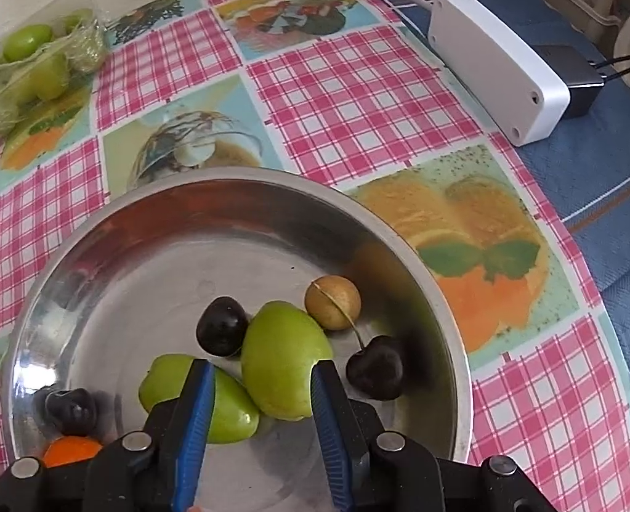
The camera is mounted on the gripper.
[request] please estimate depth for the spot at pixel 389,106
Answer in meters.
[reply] 0.233 meters.
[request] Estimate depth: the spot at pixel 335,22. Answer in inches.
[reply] 10.5 inches.
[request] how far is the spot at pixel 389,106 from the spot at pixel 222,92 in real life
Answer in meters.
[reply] 0.118 meters.
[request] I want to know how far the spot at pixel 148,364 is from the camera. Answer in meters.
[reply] 0.184 meters.
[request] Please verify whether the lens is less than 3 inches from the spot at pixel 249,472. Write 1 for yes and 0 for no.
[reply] 0
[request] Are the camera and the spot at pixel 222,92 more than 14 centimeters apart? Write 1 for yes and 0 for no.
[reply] 1
